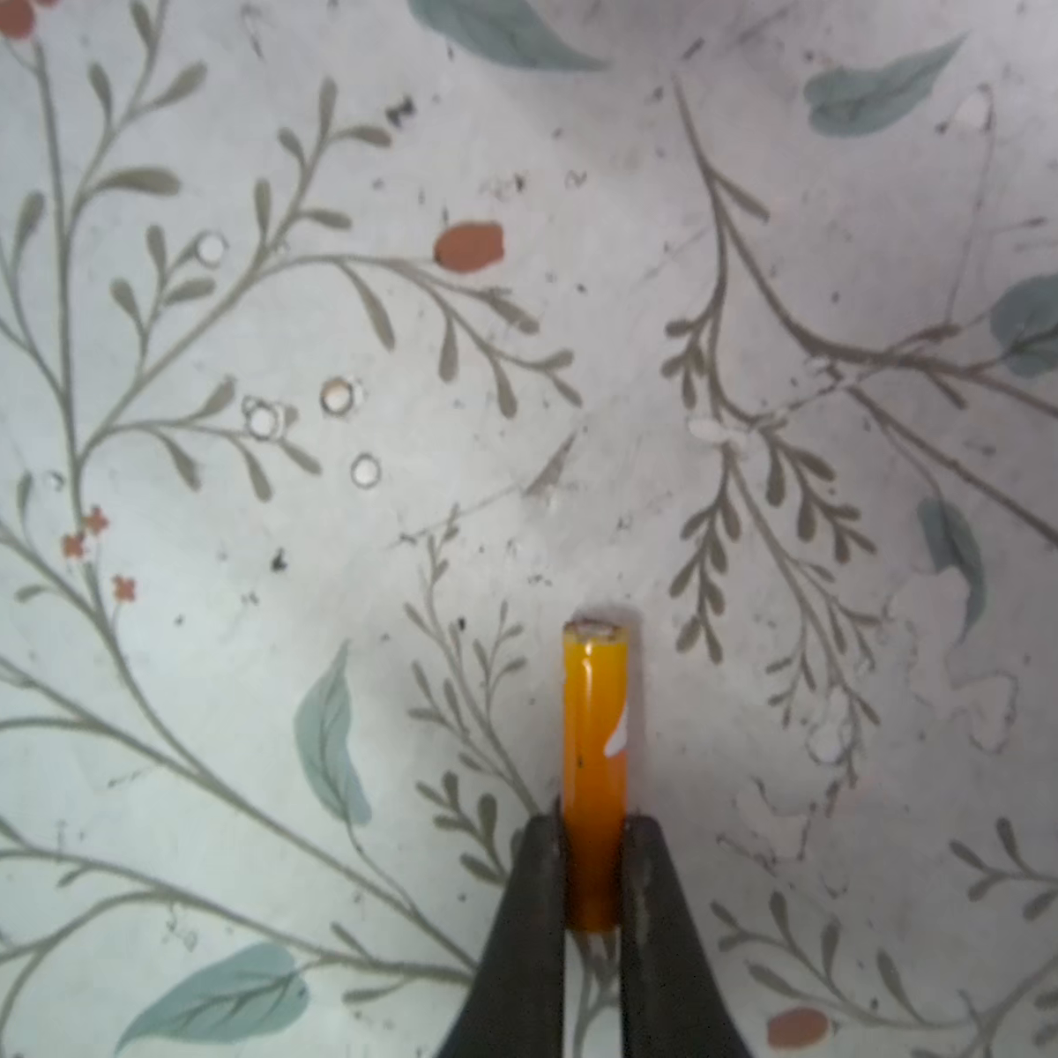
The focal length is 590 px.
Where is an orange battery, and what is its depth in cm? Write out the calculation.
Position in the image: (594, 725)
Edge pixels: (594, 934), (595, 621)
Size in the image = sqrt((595 - 594)**2 + (934 - 621)**2) = 313 px
Physical size ~ 4.7 cm
Distance from the camera = focal length * physical size / size in the image = 590 * 4.7 / 313 = 8.9 cm
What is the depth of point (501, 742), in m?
0.10
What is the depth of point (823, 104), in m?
0.09
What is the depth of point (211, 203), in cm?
9.3
